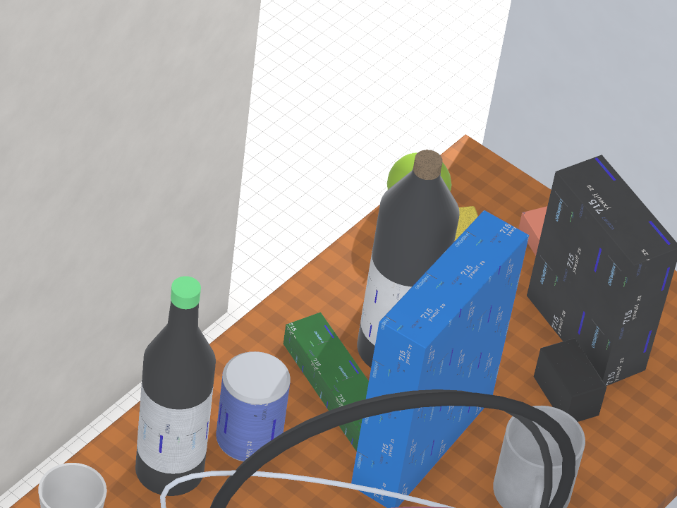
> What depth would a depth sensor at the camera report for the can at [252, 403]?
2.9 m.
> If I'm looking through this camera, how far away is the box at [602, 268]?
3.0 m.
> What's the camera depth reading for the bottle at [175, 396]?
2.8 m.
